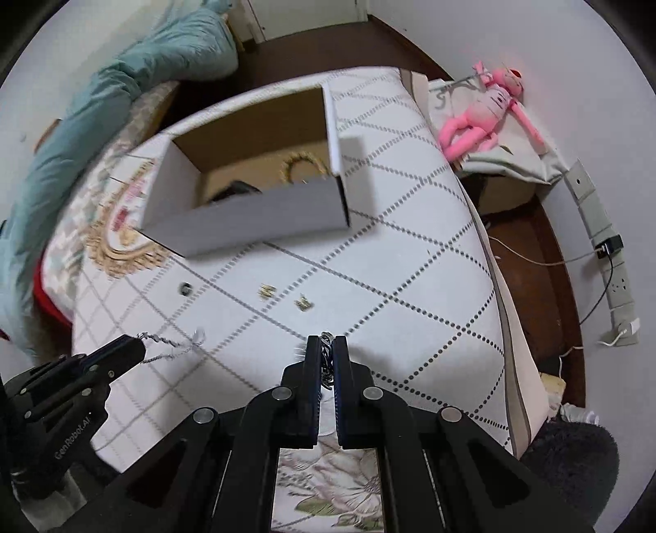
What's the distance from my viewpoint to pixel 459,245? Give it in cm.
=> Somewhere near 18.7 cm.
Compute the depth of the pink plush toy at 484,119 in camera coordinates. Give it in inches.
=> The camera is 18.7 in from the pink plush toy at 484,119.
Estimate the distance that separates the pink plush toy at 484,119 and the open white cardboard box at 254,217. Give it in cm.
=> I'd say 67.6 cm.
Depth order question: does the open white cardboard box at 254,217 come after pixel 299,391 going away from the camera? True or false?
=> true
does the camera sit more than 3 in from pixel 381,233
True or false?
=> true
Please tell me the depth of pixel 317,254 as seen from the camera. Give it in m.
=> Around 0.209 m.
